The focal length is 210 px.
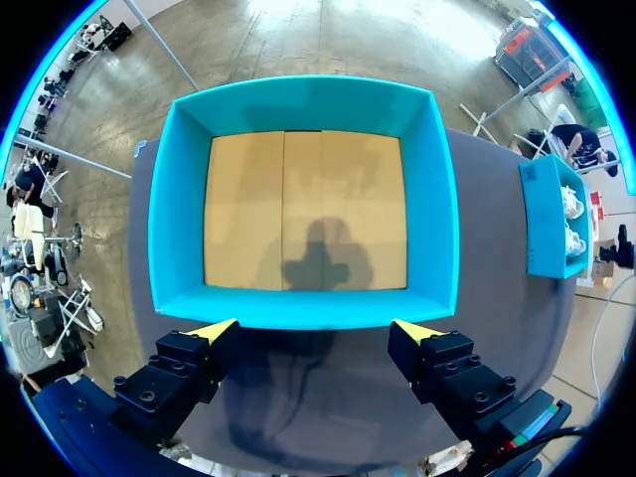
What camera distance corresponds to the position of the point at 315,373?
0.34 m

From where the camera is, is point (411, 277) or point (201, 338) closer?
point (201, 338)

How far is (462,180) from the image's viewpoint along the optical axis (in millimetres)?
344

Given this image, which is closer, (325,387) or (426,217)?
(426,217)

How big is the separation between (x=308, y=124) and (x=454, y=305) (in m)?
0.35

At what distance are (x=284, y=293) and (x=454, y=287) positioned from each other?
0.24m

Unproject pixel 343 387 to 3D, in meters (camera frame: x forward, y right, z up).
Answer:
(0.342, 0.054, -0.283)

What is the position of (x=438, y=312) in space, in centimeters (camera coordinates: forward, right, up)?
(20.3, 14.1, -8.0)

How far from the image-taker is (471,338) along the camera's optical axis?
0.34 m

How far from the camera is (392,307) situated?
0.24 metres

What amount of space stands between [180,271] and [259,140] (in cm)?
25.8

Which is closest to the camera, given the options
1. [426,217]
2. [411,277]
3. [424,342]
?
[424,342]

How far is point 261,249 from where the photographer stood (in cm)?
33.7

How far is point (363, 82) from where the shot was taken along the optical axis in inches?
8.16

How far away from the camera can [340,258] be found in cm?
33.7

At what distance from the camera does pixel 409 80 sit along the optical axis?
1.13 m

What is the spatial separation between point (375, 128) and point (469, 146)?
9.73 inches

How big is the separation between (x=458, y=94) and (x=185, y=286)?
2119 millimetres

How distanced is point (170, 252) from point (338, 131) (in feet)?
1.10

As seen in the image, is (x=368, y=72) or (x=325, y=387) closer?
(x=325, y=387)

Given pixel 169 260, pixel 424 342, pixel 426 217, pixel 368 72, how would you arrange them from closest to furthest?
1. pixel 424 342
2. pixel 169 260
3. pixel 426 217
4. pixel 368 72

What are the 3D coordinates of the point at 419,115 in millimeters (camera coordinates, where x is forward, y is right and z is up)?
(246, 157, 193)

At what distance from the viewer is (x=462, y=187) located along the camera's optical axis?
1.130 ft
